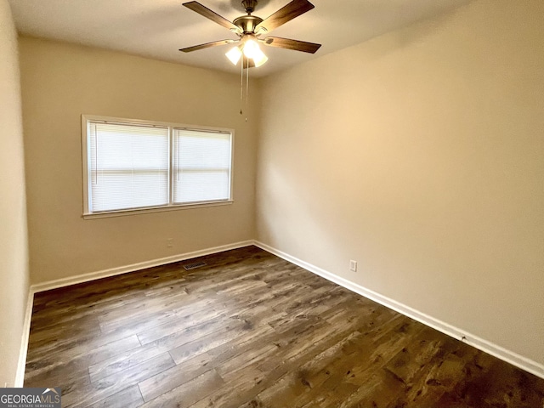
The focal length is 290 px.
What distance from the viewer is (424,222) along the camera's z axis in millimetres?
2701

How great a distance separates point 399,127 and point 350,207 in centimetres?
102

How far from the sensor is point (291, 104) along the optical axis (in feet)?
13.1

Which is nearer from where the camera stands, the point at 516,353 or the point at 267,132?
the point at 516,353

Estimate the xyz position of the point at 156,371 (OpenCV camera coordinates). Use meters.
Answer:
(-0.82, 1.20, 2.04)

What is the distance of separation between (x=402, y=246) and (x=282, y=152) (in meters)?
2.14

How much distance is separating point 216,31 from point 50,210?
8.51ft

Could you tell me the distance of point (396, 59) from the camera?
2785 millimetres

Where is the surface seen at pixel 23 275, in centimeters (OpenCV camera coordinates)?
(-207, 60, 239)

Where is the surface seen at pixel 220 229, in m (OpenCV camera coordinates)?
(-0.82, 0.40, 4.54)

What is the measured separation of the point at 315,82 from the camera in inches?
142

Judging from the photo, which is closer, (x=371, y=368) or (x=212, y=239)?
(x=371, y=368)

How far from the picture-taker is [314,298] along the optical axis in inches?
124

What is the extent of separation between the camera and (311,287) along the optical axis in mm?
3420

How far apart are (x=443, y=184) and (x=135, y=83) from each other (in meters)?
3.56

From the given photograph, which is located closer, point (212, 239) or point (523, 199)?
point (523, 199)

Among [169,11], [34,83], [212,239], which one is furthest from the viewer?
[212,239]

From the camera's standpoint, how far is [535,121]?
2.04 meters

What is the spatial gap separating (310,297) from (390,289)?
0.85m

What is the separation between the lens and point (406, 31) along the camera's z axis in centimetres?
269

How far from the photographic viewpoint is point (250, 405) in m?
1.79

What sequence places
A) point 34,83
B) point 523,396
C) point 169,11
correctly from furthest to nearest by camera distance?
point 34,83
point 169,11
point 523,396

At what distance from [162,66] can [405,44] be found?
9.30 ft
